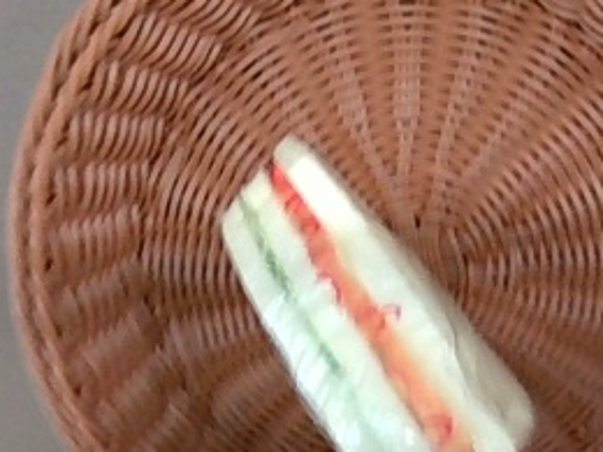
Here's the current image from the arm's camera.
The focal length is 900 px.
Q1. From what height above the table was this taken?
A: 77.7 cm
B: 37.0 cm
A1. B

